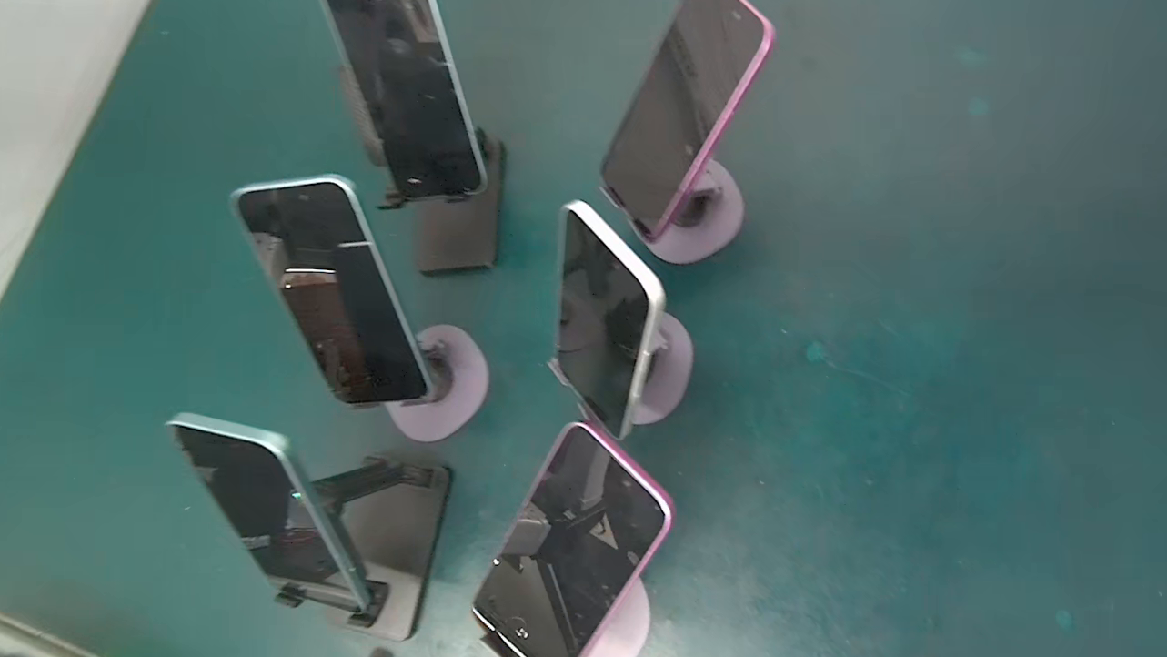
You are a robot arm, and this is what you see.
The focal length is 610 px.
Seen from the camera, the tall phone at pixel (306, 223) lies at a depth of 34.4 cm.
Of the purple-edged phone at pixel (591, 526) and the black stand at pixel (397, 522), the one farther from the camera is the black stand.
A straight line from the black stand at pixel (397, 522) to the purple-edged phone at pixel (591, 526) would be 21.1 cm long.
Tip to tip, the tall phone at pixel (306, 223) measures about 14.1 cm.
